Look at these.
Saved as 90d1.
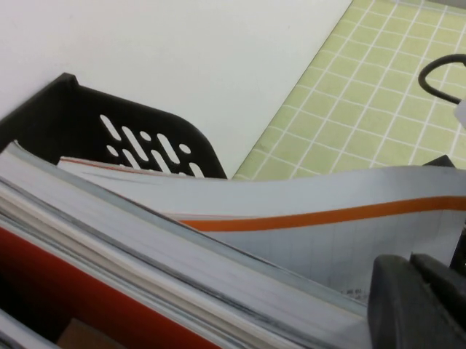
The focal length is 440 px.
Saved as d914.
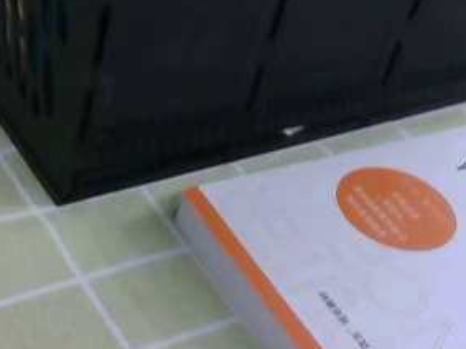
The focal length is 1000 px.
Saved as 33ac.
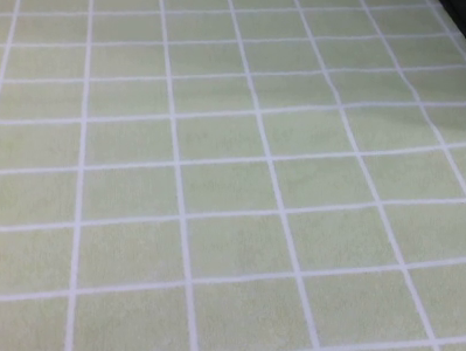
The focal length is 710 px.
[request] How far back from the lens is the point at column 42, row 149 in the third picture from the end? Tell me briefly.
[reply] I'd say 9.8in.
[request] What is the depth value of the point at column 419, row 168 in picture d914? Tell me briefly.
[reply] It's 17.7in away.
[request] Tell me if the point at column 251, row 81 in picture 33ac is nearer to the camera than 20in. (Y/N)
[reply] Y
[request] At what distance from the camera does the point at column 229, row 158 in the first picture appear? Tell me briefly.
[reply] Roughly 20.7in.
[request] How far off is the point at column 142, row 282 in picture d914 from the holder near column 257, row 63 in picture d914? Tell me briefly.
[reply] Around 4.1in, point to point.
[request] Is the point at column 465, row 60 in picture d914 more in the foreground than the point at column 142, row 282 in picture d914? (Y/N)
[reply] N
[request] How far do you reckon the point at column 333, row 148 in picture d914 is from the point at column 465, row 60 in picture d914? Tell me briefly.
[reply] Roughly 3.4in.
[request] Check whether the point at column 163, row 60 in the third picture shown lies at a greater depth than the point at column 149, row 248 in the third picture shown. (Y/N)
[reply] Y
